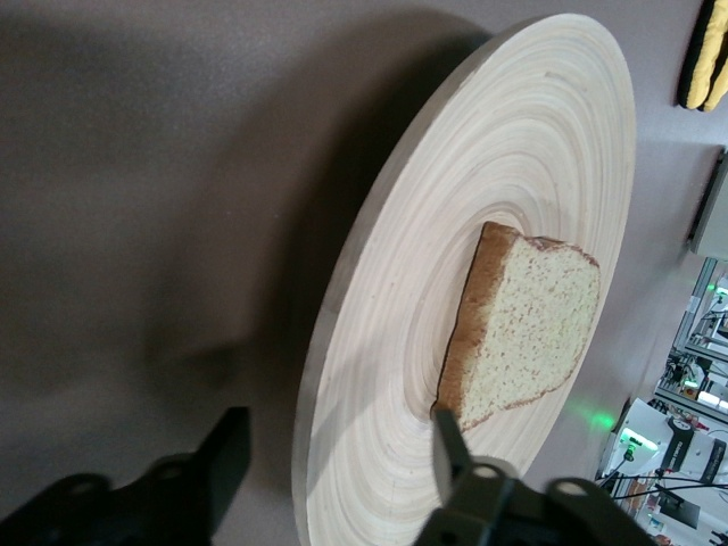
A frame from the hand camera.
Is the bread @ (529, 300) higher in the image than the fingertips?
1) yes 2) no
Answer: 1
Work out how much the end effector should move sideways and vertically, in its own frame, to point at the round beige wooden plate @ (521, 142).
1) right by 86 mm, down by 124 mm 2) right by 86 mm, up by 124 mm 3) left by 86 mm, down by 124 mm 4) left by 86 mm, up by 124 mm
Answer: 2
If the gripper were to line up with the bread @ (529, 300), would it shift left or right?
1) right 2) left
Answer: 1
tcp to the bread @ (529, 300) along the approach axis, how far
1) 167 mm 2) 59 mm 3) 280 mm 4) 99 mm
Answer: 4
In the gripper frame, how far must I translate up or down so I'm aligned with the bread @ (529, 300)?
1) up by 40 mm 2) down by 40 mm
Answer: 1
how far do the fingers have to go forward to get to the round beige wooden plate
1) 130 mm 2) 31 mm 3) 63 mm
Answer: 3
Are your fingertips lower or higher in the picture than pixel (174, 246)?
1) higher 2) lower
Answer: 2
